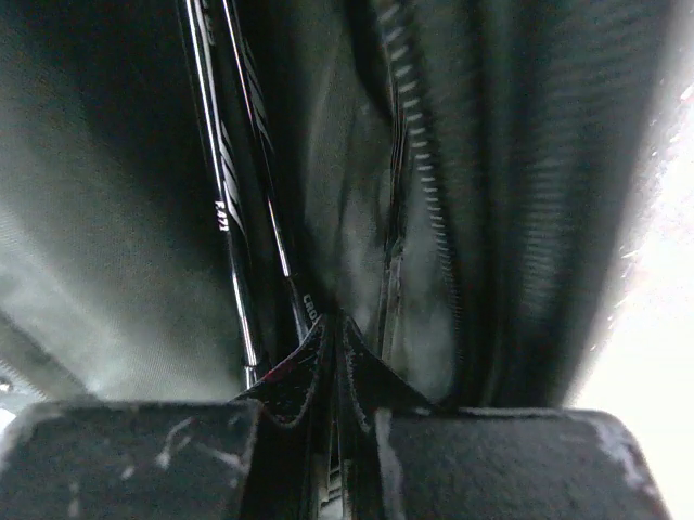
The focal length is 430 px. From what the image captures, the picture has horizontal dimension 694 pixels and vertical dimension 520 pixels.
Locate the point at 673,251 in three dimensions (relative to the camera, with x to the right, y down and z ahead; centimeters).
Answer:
(12.9, -0.5, 16.6)

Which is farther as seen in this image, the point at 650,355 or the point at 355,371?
the point at 650,355

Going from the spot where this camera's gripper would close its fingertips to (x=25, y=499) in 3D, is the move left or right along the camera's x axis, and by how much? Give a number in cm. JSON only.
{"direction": "left", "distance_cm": 1.9}

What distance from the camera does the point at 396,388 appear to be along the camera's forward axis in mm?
84

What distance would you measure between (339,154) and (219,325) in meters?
0.079

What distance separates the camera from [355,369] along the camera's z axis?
3.69 inches

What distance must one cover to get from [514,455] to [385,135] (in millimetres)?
130

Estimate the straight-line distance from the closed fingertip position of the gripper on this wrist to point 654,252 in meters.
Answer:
0.130

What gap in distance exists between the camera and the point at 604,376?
0.198m

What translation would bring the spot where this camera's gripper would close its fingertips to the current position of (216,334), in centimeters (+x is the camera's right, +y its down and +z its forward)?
(-4.7, 0.7, 1.4)

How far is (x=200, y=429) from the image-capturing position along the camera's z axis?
0.107 ft

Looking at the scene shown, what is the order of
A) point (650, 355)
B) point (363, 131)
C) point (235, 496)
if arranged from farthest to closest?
point (650, 355)
point (363, 131)
point (235, 496)

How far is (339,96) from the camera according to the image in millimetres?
147

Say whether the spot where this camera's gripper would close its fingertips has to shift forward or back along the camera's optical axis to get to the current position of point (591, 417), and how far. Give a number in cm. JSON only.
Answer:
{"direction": "back", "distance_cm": 11.5}

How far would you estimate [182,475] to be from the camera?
0.030 meters

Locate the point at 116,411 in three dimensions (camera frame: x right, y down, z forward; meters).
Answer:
(-0.018, 0.012, 0.034)

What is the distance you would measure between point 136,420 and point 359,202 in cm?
13.4

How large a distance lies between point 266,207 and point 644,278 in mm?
155

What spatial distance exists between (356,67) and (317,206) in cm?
5.1

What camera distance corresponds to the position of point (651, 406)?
20.0cm

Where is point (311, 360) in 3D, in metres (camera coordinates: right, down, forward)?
(-0.008, 0.022, 0.099)

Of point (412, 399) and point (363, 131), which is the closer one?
point (412, 399)

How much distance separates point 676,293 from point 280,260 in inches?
6.36

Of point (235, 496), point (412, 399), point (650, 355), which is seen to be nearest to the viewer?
point (235, 496)

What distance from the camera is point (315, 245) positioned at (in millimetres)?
169

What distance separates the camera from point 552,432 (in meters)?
0.033

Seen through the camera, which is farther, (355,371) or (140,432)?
(355,371)
